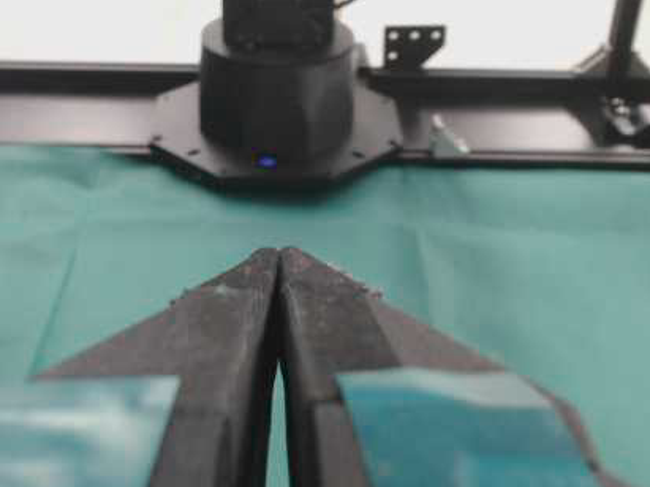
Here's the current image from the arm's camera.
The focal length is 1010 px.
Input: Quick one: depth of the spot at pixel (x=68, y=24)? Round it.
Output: 332cm
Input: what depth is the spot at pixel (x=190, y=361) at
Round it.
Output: 11cm
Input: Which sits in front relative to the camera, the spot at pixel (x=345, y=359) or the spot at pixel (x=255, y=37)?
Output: The spot at pixel (x=345, y=359)
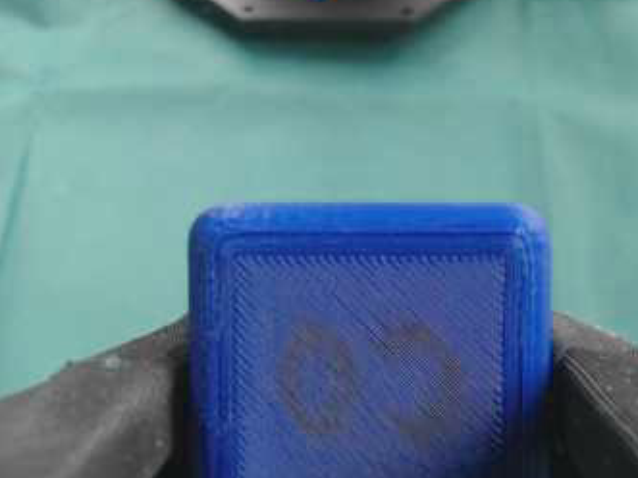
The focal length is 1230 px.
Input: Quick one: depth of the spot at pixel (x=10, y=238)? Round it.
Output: 52cm
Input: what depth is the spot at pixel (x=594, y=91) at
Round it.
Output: 59cm
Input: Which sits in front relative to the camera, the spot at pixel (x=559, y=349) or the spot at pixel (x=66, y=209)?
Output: The spot at pixel (x=559, y=349)
